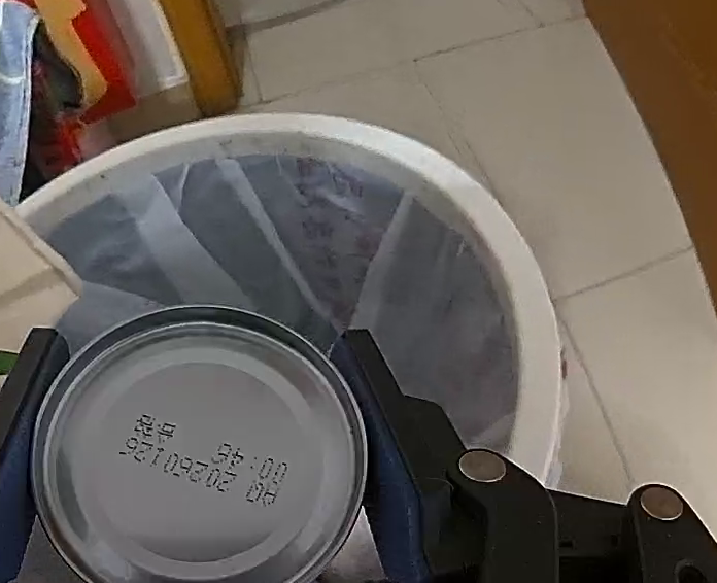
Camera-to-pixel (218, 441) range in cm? 9.4
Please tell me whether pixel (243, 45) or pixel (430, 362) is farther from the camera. pixel (243, 45)
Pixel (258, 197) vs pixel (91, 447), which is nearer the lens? pixel (91, 447)
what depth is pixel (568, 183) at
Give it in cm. 91.9
